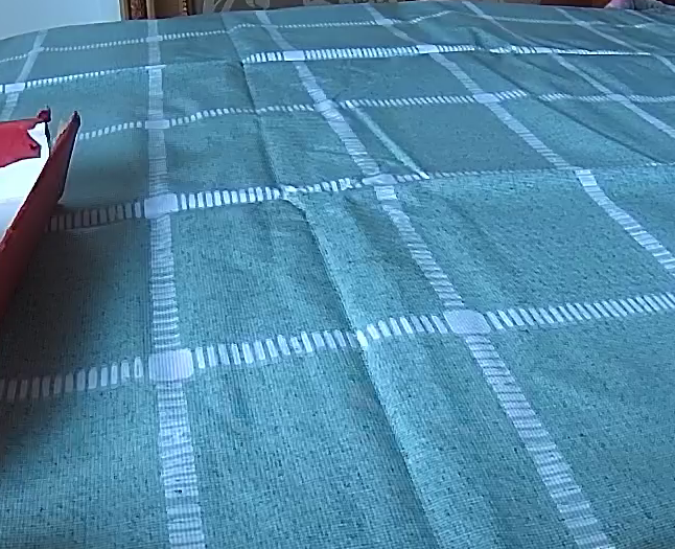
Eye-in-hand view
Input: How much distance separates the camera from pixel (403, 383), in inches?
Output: The camera is 8.2 in from pixel (403, 383).
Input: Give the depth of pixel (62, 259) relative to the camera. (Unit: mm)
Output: The depth is 272 mm.
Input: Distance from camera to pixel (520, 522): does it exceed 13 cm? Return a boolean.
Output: true
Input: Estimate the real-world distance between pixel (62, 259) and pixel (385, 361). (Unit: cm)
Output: It's about 12.8 cm.
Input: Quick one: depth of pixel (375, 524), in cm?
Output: Estimated at 16.6 cm.
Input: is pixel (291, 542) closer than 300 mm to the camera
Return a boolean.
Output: true
